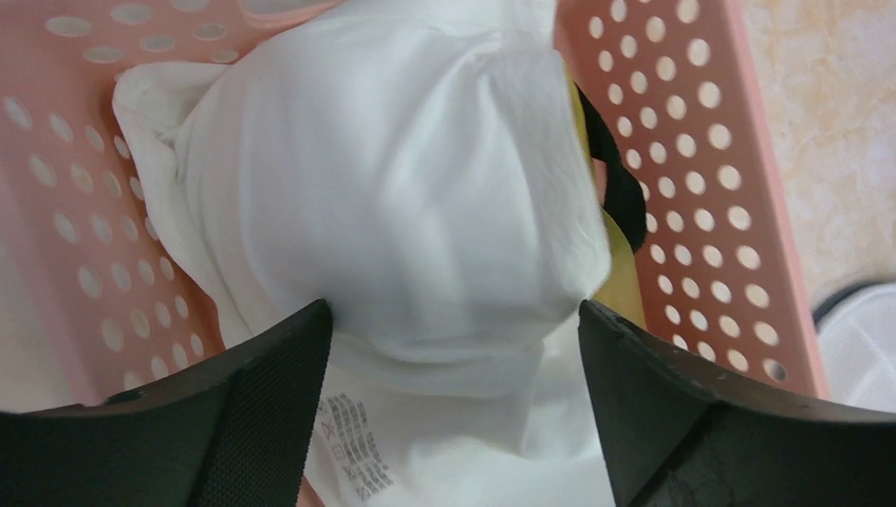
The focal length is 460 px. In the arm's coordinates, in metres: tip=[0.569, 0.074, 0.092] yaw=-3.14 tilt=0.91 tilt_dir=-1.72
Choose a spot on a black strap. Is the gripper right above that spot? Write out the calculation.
Black strap: pixel (617, 181)
Going straight down, the gripper lands at: (455, 312)
Gap right in the image ~ 0.064 m
Gap up in the image ~ 0.047 m
Image right, in the arm's axes = (cos(yaw), sin(yaw)) = (cos(-3.14), sin(-3.14)) = (-1.000, -0.002)
Image up, in the arm's axes = (-sin(yaw), cos(yaw)) = (0.002, -1.000)
Move = gap right * image right + gap up * image up = 0.064 * (-1.000, -0.002) + 0.047 * (0.002, -1.000) = (-0.064, -0.047) m
Target = tip + move = (0.569, 0.074) + (-0.064, -0.047) = (0.505, 0.027) m
Distance to move = sqrt((-0.064)**2 + (-0.047)**2) = 0.079 m
Lined up (within 0.02 m)? 0.079 >= 0.02, so no
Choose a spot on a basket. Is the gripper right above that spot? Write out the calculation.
Basket: pixel (698, 158)
Going straight down, the gripper lands at: (455, 312)
Gap right in the image ~ 0.090 m
Gap up in the image ~ 0.055 m
Image right, in the arm's axes = (cos(yaw), sin(yaw)) = (cos(-3.14), sin(-3.14)) = (-1.000, -0.002)
Image up, in the arm's axes = (-sin(yaw), cos(yaw)) = (0.002, -1.000)
Move = gap right * image right + gap up * image up = 0.090 * (-1.000, -0.002) + 0.055 * (0.002, -1.000) = (-0.090, -0.055) m
Target = tip + move = (0.569, 0.074) + (-0.090, -0.055) = (0.479, 0.019) m
Distance to move = sqrt((-0.090)**2 + (-0.055)**2) = 0.105 m
Lined up (within 0.02 m)? 0.105 >= 0.02, so no
